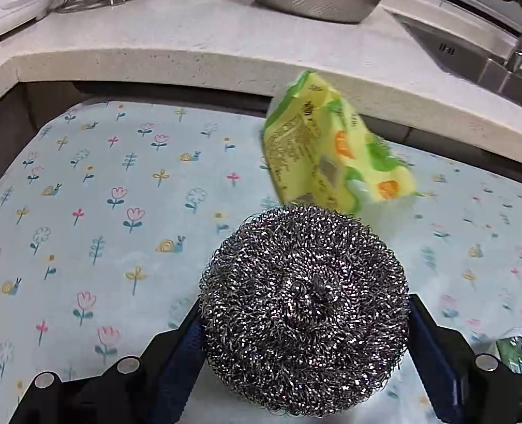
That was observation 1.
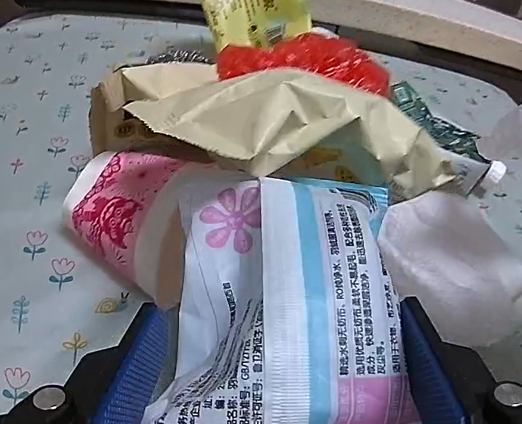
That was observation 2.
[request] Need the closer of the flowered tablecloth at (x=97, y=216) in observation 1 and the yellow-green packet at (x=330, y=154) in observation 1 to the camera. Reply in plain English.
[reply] In the comparison between the flowered tablecloth at (x=97, y=216) in observation 1 and the yellow-green packet at (x=330, y=154) in observation 1, the closer to the camera is the yellow-green packet.
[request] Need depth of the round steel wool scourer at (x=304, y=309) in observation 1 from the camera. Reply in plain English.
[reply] The camera sees the round steel wool scourer at (x=304, y=309) in observation 1 at a depth of 97 mm.
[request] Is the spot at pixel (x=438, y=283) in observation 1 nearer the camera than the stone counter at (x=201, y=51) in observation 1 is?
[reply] Yes.
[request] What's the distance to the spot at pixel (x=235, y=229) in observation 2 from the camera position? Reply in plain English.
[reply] The spot at pixel (x=235, y=229) in observation 2 is at a depth of 129 mm.
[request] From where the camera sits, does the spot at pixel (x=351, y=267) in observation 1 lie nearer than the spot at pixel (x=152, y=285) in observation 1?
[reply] Yes.
